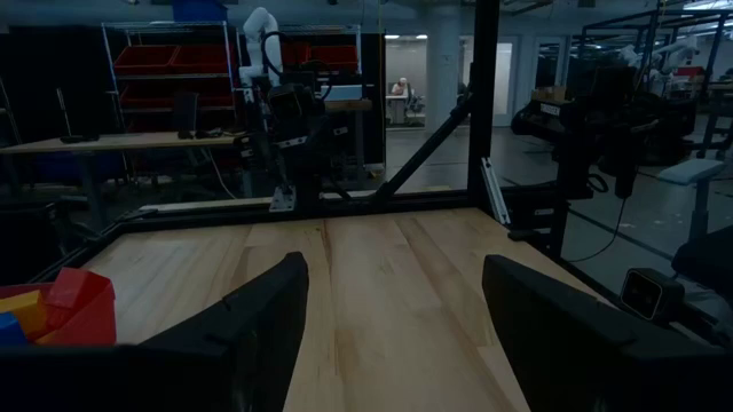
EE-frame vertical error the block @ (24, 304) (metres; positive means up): -0.153
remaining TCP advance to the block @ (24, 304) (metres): 0.205
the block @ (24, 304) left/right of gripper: left
